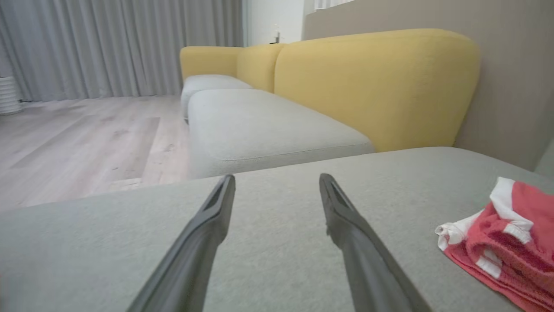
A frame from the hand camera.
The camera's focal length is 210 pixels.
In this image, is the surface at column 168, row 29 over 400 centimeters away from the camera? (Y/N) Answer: N.
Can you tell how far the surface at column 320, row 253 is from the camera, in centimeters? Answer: 21.8 centimeters.
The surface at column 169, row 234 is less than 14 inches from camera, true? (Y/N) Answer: Y.
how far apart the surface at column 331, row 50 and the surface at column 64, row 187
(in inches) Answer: 55.4 inches.
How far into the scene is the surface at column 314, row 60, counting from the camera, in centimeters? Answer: 107.1 centimeters.
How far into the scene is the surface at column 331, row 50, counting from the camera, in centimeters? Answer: 95.2 centimeters.
